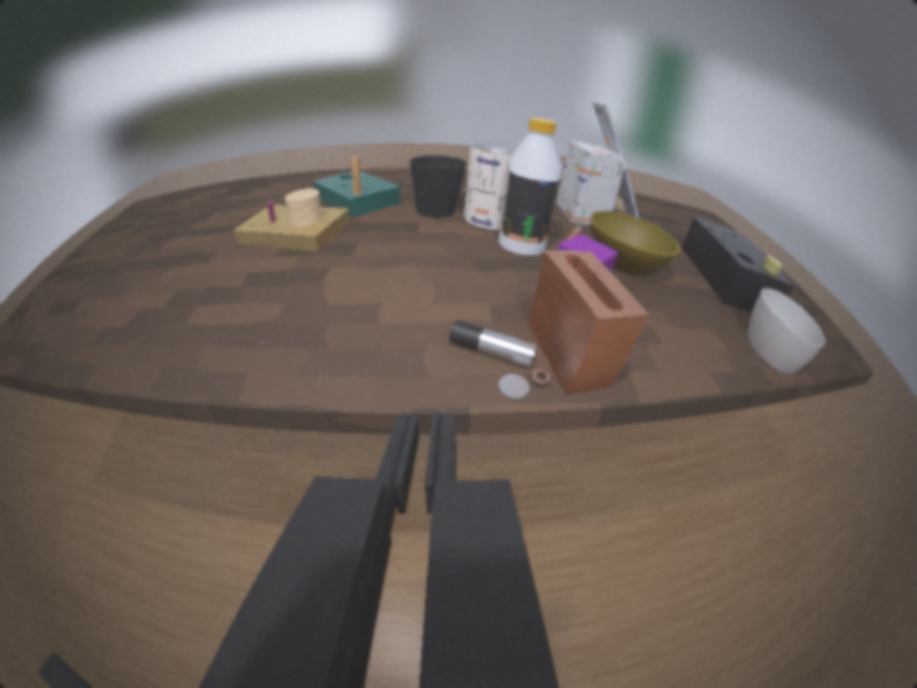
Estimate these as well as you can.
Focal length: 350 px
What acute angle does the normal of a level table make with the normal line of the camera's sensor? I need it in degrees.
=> 47
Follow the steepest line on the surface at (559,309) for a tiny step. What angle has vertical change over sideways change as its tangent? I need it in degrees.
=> 90
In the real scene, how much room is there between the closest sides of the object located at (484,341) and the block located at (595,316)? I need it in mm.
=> 11
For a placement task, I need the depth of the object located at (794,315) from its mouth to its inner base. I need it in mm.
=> 51
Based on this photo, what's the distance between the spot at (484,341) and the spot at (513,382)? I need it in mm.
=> 37
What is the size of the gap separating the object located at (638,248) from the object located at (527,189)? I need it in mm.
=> 49
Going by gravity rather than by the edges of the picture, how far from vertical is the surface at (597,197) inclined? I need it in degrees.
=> 0
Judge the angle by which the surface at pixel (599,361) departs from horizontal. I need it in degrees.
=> 90
